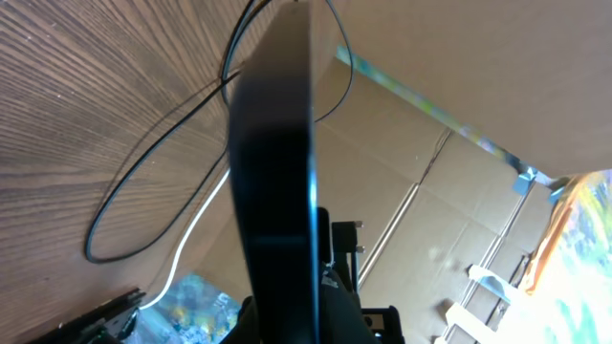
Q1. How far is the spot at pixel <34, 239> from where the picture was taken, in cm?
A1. 24.7

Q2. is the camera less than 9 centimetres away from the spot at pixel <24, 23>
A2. no

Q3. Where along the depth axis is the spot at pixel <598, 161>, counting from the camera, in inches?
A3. 29.6

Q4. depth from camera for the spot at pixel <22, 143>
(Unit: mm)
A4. 190

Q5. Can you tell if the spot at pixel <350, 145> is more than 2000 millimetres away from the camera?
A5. no

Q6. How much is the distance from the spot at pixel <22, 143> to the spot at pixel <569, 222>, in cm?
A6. 127.0

